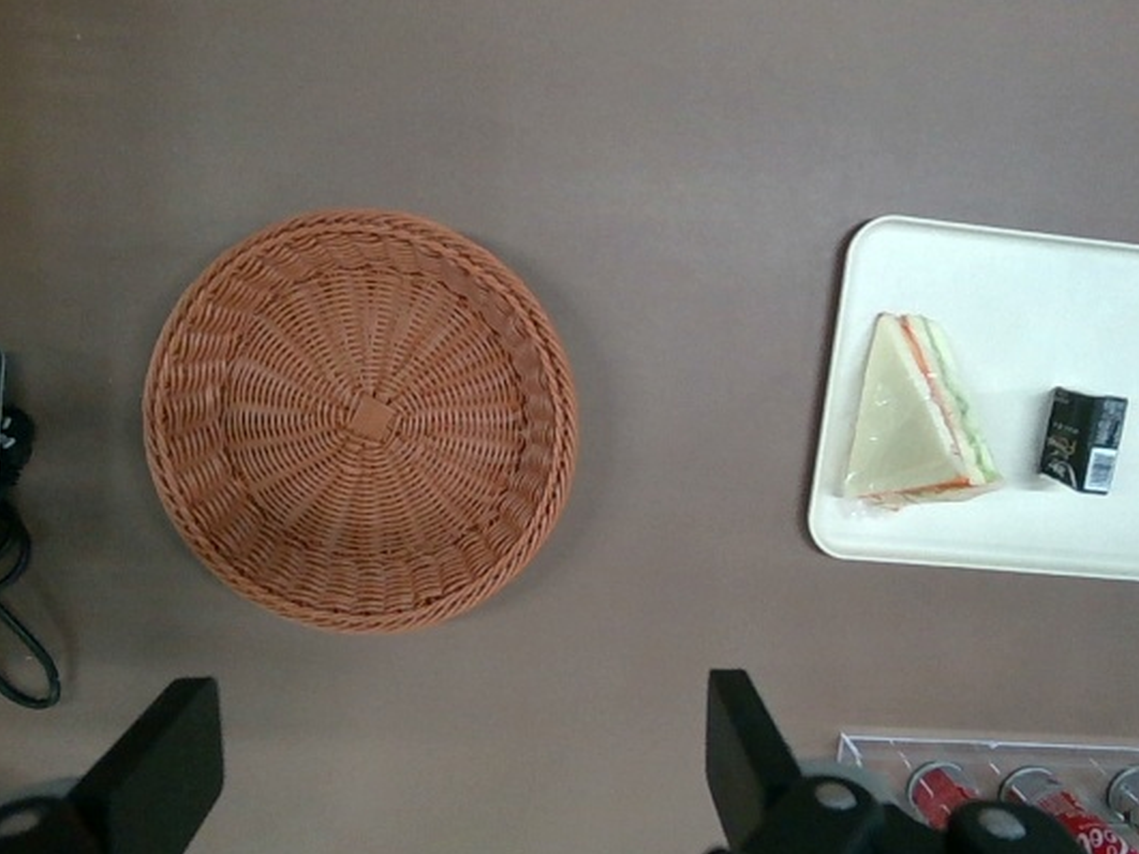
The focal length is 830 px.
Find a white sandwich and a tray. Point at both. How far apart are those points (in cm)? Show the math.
White sandwich: at (921, 449), depth: about 56.7 cm
Tray: at (1039, 310), depth: about 63.8 cm
Difference across the image: about 15.9 cm
Depth difference = 63.8 - 56.7 = 7.1 cm
Total distance = sqrt(difference across the image^2 + depth difference^2) = sqrt(15.9^2 + 7.1^2) = 17.4 cm
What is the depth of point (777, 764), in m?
0.116
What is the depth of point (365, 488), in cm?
61.6
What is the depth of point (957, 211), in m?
0.624
